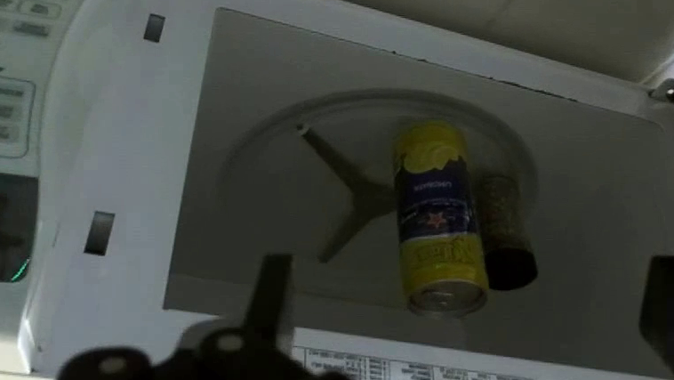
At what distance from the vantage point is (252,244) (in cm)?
64.3

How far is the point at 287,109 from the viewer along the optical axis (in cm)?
49.7

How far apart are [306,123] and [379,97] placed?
6.1 cm

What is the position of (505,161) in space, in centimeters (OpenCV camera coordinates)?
(14.2, -2.4, 54.7)

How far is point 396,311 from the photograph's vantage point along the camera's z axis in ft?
2.412

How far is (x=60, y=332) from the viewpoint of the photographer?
0.264m

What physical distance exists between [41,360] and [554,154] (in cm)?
42.3

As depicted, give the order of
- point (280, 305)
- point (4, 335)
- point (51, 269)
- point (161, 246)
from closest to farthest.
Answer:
point (280, 305)
point (4, 335)
point (51, 269)
point (161, 246)

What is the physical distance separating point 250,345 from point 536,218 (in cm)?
52.4

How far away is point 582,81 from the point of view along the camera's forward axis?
0.507 meters

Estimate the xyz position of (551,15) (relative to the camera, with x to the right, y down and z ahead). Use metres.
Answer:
(0.163, -0.132, 0.498)

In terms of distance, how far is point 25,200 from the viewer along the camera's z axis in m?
0.258

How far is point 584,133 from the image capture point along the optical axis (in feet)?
1.711

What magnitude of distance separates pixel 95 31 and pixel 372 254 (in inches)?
15.26

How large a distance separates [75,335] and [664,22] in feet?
1.535

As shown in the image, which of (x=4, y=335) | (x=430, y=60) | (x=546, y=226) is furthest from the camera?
(x=546, y=226)

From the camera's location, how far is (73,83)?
1.016ft

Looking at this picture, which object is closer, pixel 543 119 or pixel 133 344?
pixel 133 344

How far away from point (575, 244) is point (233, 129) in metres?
0.318

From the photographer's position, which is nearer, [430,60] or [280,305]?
[280,305]

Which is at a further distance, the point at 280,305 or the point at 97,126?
the point at 97,126

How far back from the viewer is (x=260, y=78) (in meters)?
0.474

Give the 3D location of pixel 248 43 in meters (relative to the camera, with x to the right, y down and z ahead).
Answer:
(-0.060, -0.100, 0.450)
